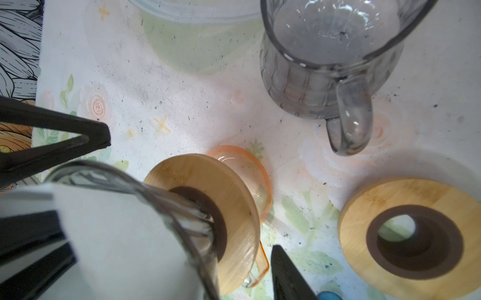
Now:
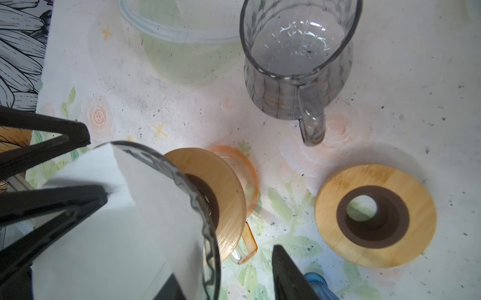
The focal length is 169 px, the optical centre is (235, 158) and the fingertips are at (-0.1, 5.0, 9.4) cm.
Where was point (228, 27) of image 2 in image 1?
[242, 3]
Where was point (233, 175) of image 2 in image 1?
[245, 192]
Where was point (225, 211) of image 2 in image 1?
[234, 236]
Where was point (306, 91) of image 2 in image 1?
[349, 87]
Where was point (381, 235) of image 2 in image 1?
[421, 264]
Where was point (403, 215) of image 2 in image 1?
[454, 244]
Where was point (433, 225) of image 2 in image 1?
out of view
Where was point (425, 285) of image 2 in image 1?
out of view
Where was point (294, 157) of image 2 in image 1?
[315, 162]
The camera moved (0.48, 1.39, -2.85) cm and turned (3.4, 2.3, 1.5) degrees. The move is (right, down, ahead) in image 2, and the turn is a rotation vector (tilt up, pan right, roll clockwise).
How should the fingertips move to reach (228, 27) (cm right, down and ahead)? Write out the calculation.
In image 1: (242, 3)
Lens distortion: small
With the camera's turn undone = (242, 3) rotated by (-3.4, -2.3, -1.5) degrees = (231, 21)
Parallax in y = 21 - 27 = -6 px, too small to triangulate
Depth ≈ 22.1 cm
Right of the camera ≈ -0.9 cm
Down from the camera ≈ -16.1 cm
Offset = (right, down, depth) - fingertips = (-0.9, -16.1, 22.1) - (-0.1, 5.0, 9.4) = (-0.8, -21.1, 12.7) cm
Would closing now pinch that exact spot? no
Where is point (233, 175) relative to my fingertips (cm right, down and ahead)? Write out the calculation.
In image 1: (245, 192)
Lens distortion: small
With the camera's turn undone = (245, 192) rotated by (-3.4, -2.3, -1.5) degrees = (239, 202)
Parallax in y = 202 - 175 = 27 px
Pixels from centre = 202 - 158 = 44 px
Depth = (focal length × move down - pixels from centre × move ahead) / parallax = (169 × 1.39 - 44 × (-2.85)) / 27 = (234.91 - (-125.4)) / 27 = 360.31 / 27 = 13.3 cm
Right of the camera = (x - centre x) × depth / focal length = (233 - 235) × 13.3 / 169 = -0.2 cm
Down from the camera = (y - centre y) × depth / focal length = (175 - 158) × 13.3 / 169 = 1.3 cm
Offset = (right, down, depth) - fingertips = (-0.2, 1.3, 13.3) - (-0.1, 5.0, 9.4) = (-0.1, -3.7, 3.9) cm
Would closing now pinch that exact spot? no
